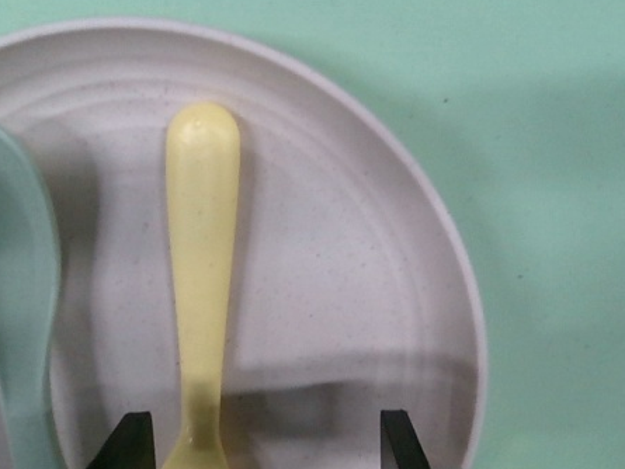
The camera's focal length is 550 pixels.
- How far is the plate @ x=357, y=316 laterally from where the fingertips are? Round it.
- About 3 cm right, I think.
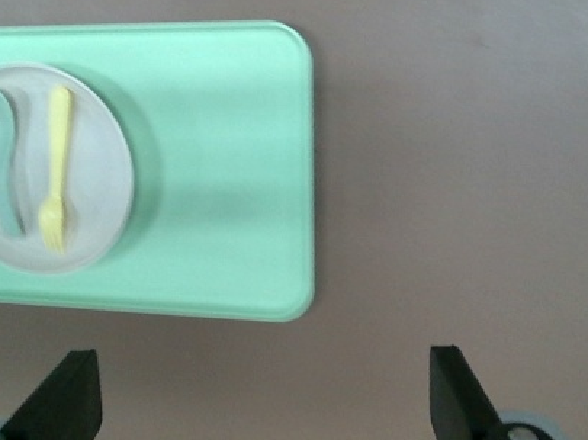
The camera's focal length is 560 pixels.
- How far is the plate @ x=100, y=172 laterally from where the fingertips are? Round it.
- About 17 cm left, I think.
